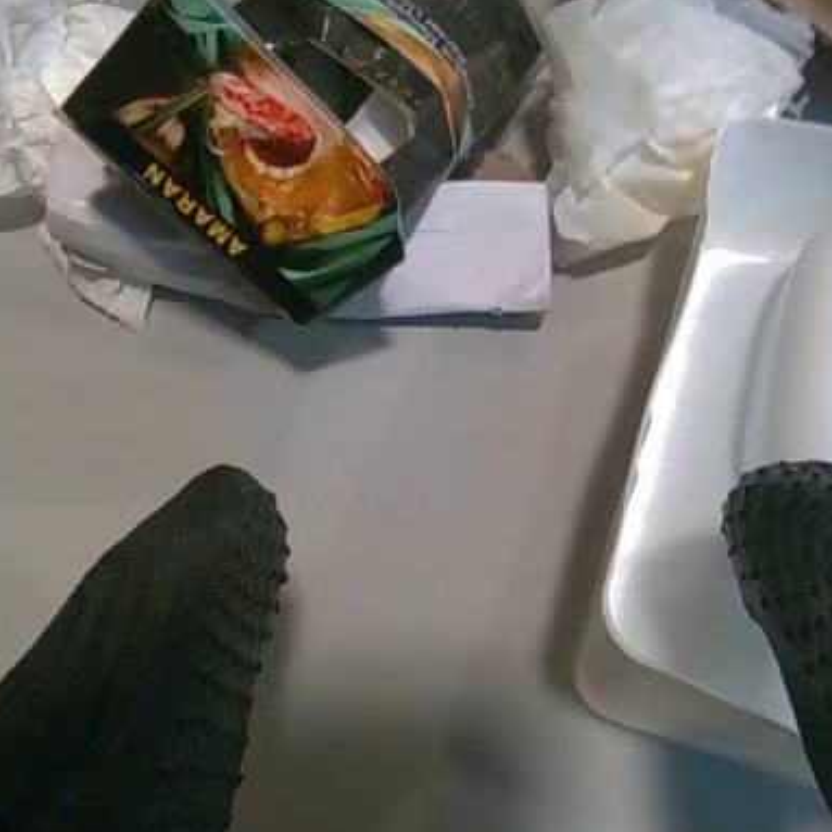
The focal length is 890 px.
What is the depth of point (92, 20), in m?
0.193
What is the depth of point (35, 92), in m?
0.183
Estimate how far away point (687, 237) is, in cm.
19.2
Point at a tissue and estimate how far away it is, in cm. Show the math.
Position in the image: (661, 59)
Endpoints: (546, 25), (708, 160)
Size in pixels = sqrt((708 - 546)**2 + (160 - 25)**2) = 211 px
True size ~ 4.5 cm
Distance from the camera = focal length * true size / size in pixels = 890 * 4.5 / 211 = 19.0 cm
